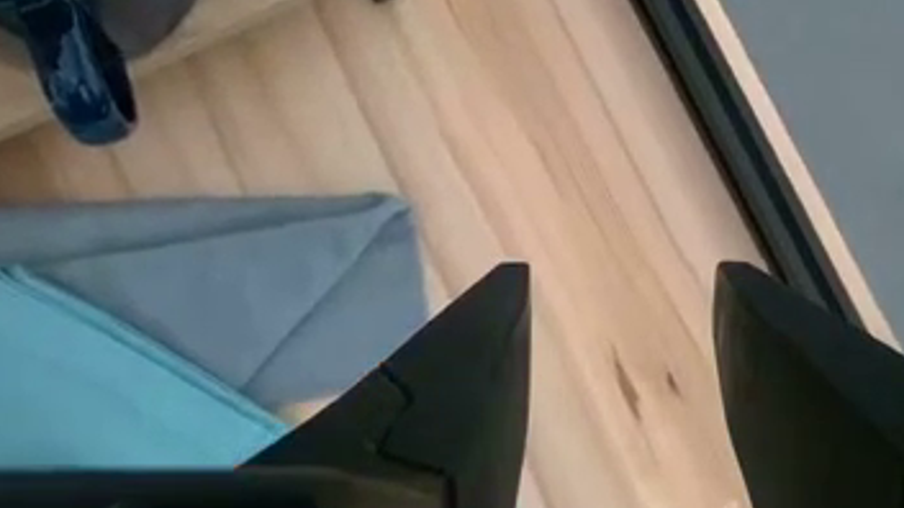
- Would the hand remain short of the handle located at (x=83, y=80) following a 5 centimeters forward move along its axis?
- yep
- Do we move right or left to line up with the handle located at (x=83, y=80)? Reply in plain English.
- To grasp the handle located at (x=83, y=80), the jaws have to slide left.
